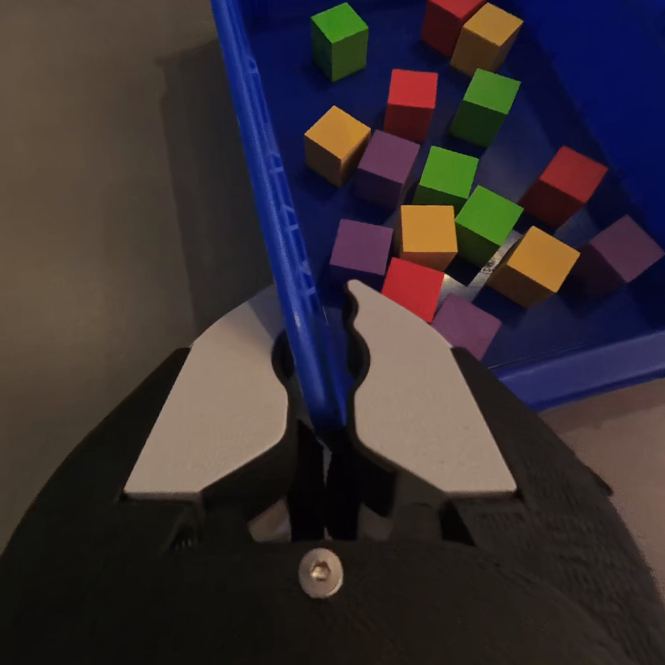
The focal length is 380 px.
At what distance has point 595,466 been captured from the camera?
0.586 feet

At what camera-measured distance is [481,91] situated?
197 millimetres

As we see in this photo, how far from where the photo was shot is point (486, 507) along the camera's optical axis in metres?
0.063

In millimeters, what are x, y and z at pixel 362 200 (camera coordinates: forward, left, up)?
(209, -16, 75)

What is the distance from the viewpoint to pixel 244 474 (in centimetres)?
6.7

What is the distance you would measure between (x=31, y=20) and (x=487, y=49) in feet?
0.999

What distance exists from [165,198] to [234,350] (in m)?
0.160

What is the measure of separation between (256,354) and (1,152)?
249 mm

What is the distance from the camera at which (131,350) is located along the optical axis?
0.620 ft

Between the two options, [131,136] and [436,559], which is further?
[131,136]

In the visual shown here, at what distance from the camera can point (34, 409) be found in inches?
7.13

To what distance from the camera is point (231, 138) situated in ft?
0.727

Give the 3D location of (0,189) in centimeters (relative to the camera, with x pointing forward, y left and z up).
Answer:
(21.1, 19.5, 8.5)

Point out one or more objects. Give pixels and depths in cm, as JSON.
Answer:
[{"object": "blue bin", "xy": [254, 96], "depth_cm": 12.1}]

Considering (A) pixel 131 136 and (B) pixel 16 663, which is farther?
(A) pixel 131 136

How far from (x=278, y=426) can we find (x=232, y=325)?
3.8cm

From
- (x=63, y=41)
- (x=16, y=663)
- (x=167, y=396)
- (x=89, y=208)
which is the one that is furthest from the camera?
(x=63, y=41)

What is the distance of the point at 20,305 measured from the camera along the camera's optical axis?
194 mm
